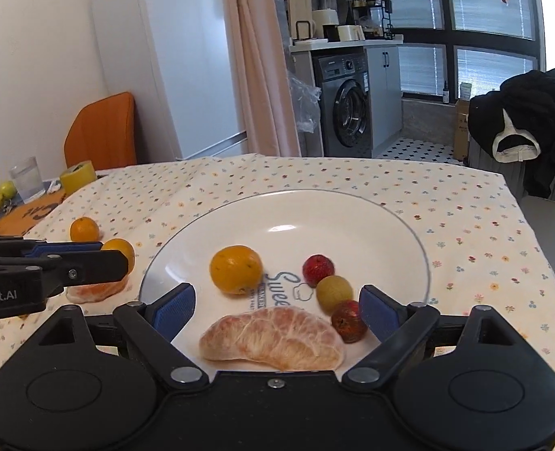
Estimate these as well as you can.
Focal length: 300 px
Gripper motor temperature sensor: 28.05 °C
Operator: Give the depth of pixel [65, 16] relative to the camera. (Unit: m) Return JSON.
Robot: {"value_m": 0.861}
Operator: what depth is pixel [157, 419] at
(Unit: m) Return JSON.
Robot: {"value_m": 0.043}
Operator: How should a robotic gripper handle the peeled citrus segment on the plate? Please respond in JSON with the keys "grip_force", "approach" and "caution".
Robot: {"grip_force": "low", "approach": "Close the fingers slowly around the sides of the segment and lift it gently.", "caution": "The exposed flesh is soft and may tear or release juice if squeezed."}
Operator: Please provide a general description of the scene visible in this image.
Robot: A white plate holding several small round fruits and a peeled citrus segment rests on a table with a patterned covering. Black gripper parts with blue pads are visible in the foreground. A chair, a curtain and a front-loading washing machine can be seen in the background.
Operator: Figure out whether the yellow-green fruit at pixel [334, 292] or pixel [81, 76] is nearer the camera. Return JSON.
Robot: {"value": "yellow-green fruit at pixel [334, 292]"}
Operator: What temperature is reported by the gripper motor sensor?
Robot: The gripper motor sensor reports a temperature of 28.05 °C.
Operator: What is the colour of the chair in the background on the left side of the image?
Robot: Orange-brown
Operator: Which of these two is further from the camera: the yellow tape roll at pixel [79, 177], the peeled pomelo segment at pixel [273, 339]? Return JSON.
Robot: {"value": "yellow tape roll"}
